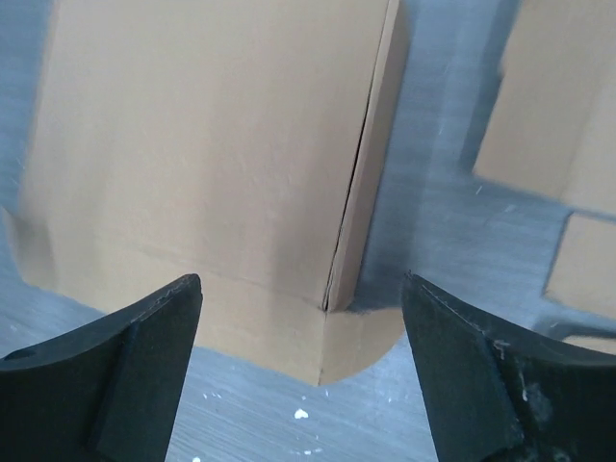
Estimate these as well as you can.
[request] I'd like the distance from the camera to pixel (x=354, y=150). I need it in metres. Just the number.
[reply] 0.21
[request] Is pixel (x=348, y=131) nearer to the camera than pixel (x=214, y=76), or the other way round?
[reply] pixel (x=348, y=131)
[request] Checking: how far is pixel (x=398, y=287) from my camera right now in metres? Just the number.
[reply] 0.26
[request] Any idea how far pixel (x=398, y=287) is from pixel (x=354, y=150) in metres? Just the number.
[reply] 0.11
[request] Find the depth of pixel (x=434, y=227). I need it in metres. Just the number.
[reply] 0.26
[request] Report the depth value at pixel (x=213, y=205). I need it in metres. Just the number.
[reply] 0.24
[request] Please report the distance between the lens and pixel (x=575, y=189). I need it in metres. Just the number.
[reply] 0.23
